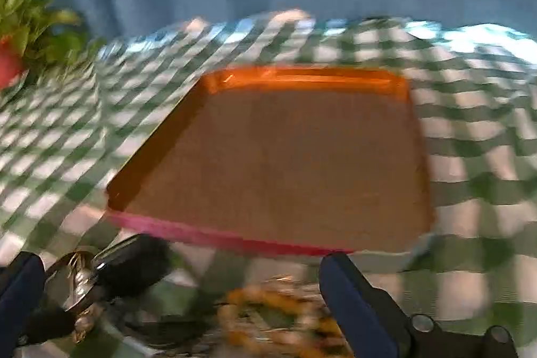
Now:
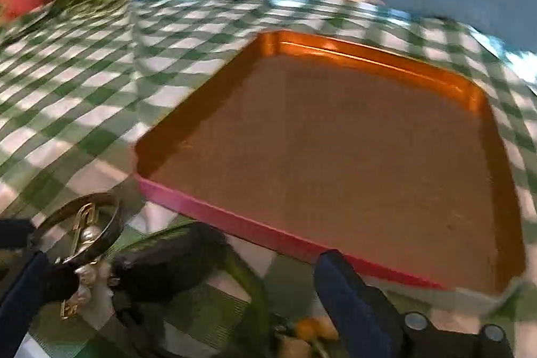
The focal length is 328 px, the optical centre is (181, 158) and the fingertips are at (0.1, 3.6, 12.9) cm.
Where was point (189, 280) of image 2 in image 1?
[152, 276]
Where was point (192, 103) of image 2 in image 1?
[148, 147]
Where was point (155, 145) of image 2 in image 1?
[122, 185]
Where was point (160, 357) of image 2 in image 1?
[132, 328]
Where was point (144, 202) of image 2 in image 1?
[118, 231]
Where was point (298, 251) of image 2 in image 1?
[245, 247]
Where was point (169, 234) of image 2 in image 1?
[128, 241]
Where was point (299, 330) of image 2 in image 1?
[228, 298]
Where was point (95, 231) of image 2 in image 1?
[85, 272]
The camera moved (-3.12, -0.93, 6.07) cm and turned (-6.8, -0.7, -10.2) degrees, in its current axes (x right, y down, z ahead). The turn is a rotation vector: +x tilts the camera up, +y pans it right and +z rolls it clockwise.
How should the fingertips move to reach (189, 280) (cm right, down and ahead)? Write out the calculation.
In image 1: (152, 276)
Lens distortion: small
Without the rotation = (152, 276) rotated by (6.8, 0.7, 10.2) degrees = (141, 227)
Parallax in y = 227 − 280 = -53 px
Pixels from centre = 227 − 158 = 69 px
Depth = (focal length × move down − pixels from centre × move ahead) / parallax = (328 × (-0.93) − 69 × 6.07) / (-53) = (-305.04 − 418.83) / (-53) = -723.87 / (-53) = 13.7 cm
Right of the camera ≈ 0.4 cm
Down from the camera ≈ 5.4 cm
From the fingertips = (right, down, depth) − fingertips = (0.4, 5.4, 13.7) − (0.1, 3.6, 12.9) = (0.3, 1.8, 0.8) cm
Between the fingers? no
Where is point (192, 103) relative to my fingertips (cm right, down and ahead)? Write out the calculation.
In image 1: (148, 147)
Lens distortion: small
Without the rotation = (148, 147) rotated by (6.8, 0.7, 10.2) degrees = (158, 103)
Parallax in x = 158 − 192 = -34 px
Pixels from centre = 158 − 181 = -23 px
Depth = (focal length × move right − pixels from centre × move ahead) / parallax = (328 × (-3.12) − (-23) × 6.07) / (-34) = (-1023.36 − (-139.61)) / (-34) = -883.75 / (-34) = 26.0 cm
Right of the camera = (x − centre x) × depth / focal length = (192 − 181) × 26.0 / 328 = 0.9 cm
Down from the camera = (y − centre y) × depth / focal length = (103 − 158) × 26.0 / 328 = -4.4 cm
From the fingertips = (right, down, depth) − fingertips = (0.9, -4.4, 26.0) − (0.1, 3.6, 12.9) = (0.8, -8.0, 13.1) cm
Between the fingers? no
